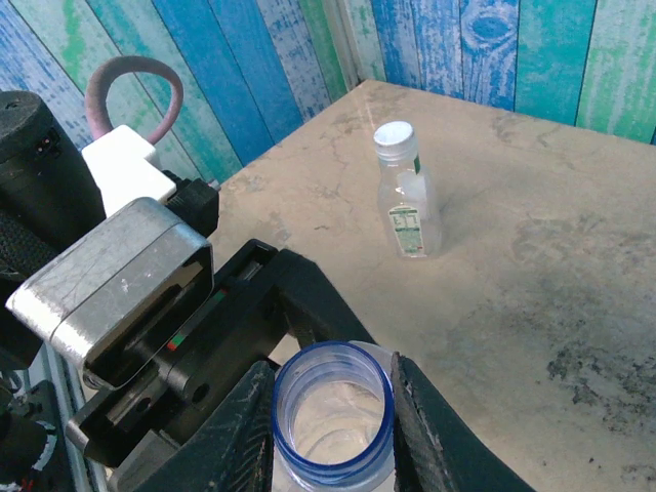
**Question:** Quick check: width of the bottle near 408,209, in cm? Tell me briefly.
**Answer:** I'd estimate 5.6 cm.

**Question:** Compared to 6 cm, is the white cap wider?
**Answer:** no

